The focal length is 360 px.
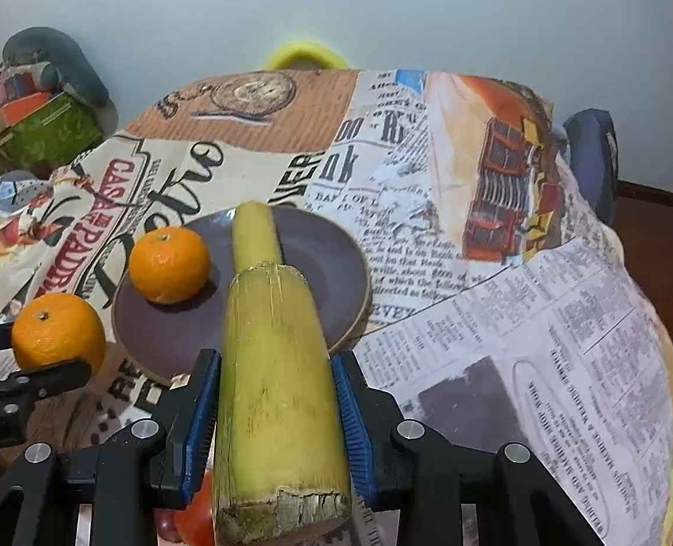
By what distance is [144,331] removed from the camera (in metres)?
0.230

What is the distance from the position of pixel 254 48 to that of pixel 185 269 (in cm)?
119.1

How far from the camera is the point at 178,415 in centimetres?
7.8

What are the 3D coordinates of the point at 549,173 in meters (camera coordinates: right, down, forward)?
(0.255, -0.113, 0.363)

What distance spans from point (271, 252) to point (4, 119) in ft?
4.707

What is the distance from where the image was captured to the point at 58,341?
160mm

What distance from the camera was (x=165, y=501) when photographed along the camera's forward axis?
5.8 centimetres

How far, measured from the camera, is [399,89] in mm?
456

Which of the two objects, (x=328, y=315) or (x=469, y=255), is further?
(x=469, y=255)

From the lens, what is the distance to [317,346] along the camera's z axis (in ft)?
0.371

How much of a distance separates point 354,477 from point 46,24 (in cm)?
190.5

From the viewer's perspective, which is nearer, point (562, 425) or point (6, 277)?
point (562, 425)

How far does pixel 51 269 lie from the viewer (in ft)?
0.941

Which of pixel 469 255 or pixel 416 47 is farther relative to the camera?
pixel 416 47

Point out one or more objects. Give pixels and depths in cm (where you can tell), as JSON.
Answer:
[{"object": "plate", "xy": [331, 249], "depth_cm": 28.4}, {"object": "chair", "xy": [589, 161]}]

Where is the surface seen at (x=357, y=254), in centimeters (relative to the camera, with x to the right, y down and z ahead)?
(1.6, -1.4, 27.4)

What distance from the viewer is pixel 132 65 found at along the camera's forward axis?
1.135m

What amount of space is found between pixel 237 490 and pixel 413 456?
4.0cm
